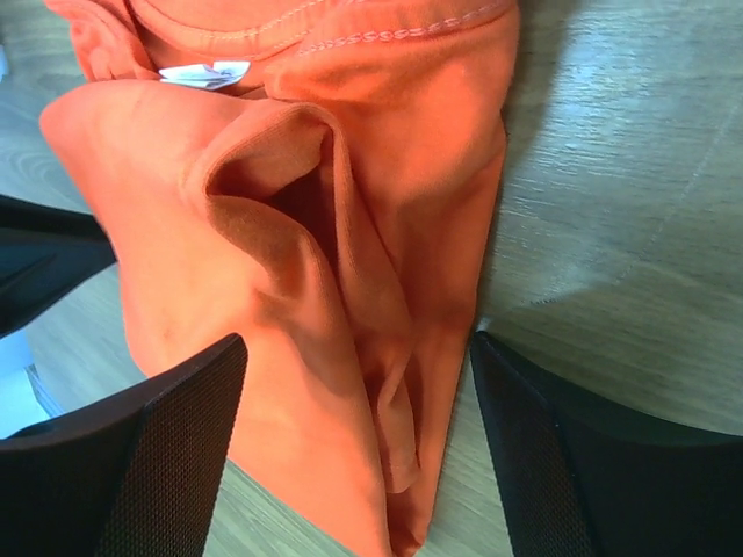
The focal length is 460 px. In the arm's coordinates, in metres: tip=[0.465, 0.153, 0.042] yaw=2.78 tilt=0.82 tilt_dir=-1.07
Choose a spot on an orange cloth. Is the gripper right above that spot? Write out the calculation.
Orange cloth: pixel (300, 208)
Spot straight below the gripper: (356, 341)
Offset right in the image ≈ -0.003 m
Offset up in the image ≈ 0.047 m
Image right, in the arm's axes = (cos(yaw), sin(yaw)) = (cos(2.78), sin(2.78)) = (-0.935, 0.354)
Image up, in the arm's axes = (-sin(yaw), cos(yaw)) = (-0.354, -0.935)
Move = offset right × image right + offset up × image up = -0.003 × (-0.935, 0.354) + 0.047 × (-0.354, -0.935) = (-0.014, -0.045) m
New position = tip + move = (0.465, 0.153) + (-0.014, -0.045) = (0.451, 0.108) m
Length of the move = √((-0.014)² + (-0.045)²) = 0.047 m
Lined up (within 0.02 m)? 0.047 ≥ 0.02, so no
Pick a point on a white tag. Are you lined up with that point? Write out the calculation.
White tag: pixel (202, 76)
Spot straight below the gripper: (356, 341)
Offset right in the image ≈ -0.081 m
Offset up in the image ≈ 0.084 m
Image right, in the arm's axes = (cos(yaw), sin(yaw)) = (cos(2.78), sin(2.78)) = (-0.935, 0.354)
Image up, in the arm's axes = (-sin(yaw), cos(yaw)) = (-0.354, -0.935)
Move = offset right × image right + offset up × image up = -0.081 × (-0.935, 0.354) + 0.084 × (-0.354, -0.935) = (0.046, -0.107) m
New position = tip + move = (0.465, 0.153) + (0.046, -0.107) = (0.511, 0.046) m
Length of the move = √(0.046² + (-0.107)²) = 0.116 m
Lined up (within 0.02 m)? 0.116 ≥ 0.02, so no
